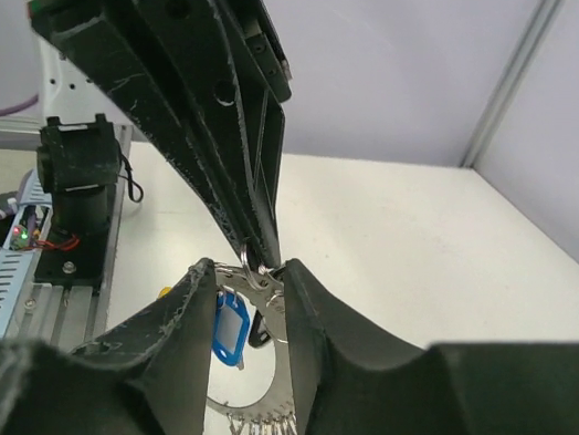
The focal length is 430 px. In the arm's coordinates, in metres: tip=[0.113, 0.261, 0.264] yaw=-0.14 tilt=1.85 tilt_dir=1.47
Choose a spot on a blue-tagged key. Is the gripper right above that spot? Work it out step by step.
Blue-tagged key: at (232, 323)
Going straight down, the gripper lands at: (233, 353)
Error right in the picture ~ -0.001 m
Error up in the picture ~ 0.010 m
Picture right, in the arm's axes = (cos(yaw), sin(yaw)) = (cos(-0.14), sin(-0.14)) = (0.990, -0.140)
Picture up, in the arm's axes = (-sin(yaw), cos(yaw)) = (0.140, 0.990)
Move = error right * picture right + error up * picture up = -0.001 * (0.990, -0.140) + 0.010 * (0.140, 0.990) = (0.000, 0.010) m
New position = tip + move = (0.113, 0.261) + (0.000, 0.010) = (0.113, 0.271) m
Distance to move = sqrt(0.000**2 + 0.010**2) = 0.010 m
Lined up (within 0.02 m)? 0.010 < 0.02, so yes
